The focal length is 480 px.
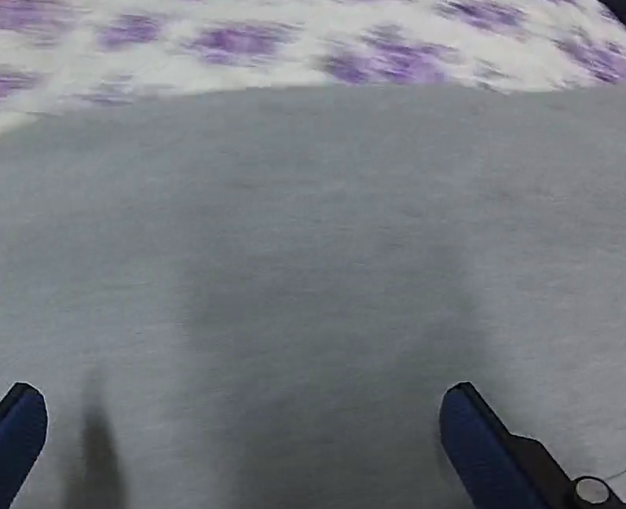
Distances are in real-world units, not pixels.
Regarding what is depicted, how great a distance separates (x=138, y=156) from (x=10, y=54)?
154 mm

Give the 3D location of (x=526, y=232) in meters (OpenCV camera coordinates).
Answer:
(0.086, -0.009, 0.181)

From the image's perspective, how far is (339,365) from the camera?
0.498ft

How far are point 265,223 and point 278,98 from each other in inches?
2.87

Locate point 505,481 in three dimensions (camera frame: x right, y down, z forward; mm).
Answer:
(37, 41, 78)

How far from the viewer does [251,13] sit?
0.28 m

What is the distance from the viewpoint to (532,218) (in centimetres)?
18.4

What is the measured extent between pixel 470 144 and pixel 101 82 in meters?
0.20

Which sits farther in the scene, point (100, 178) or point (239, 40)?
point (239, 40)

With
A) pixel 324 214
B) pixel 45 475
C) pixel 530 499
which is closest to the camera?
pixel 530 499

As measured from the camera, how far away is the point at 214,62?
0.816 feet

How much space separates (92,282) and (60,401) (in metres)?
0.04

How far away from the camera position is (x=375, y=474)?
13.5 cm

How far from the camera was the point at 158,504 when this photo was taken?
0.13 meters

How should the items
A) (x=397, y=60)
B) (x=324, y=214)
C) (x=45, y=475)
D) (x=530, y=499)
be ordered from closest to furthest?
(x=530, y=499) → (x=45, y=475) → (x=324, y=214) → (x=397, y=60)

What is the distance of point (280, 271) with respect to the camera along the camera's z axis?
0.550 ft

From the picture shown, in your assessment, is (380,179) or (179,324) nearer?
(179,324)

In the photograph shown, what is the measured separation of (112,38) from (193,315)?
8.19 inches

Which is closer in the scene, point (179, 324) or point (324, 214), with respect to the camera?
point (179, 324)

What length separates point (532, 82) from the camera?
242 millimetres

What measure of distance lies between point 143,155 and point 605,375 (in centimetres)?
20.2

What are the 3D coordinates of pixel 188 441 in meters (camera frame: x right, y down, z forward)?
(-0.037, 0.057, 0.137)

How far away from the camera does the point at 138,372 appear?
0.480 ft
